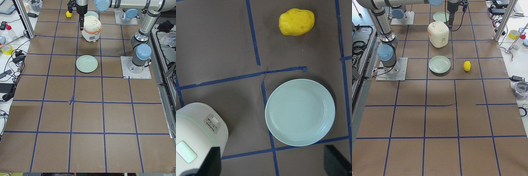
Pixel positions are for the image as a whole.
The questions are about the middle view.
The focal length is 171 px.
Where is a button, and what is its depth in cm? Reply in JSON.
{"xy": [185, 151], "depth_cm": 32.8}
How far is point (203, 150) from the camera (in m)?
0.335
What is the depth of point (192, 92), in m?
0.498
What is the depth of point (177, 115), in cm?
34.4
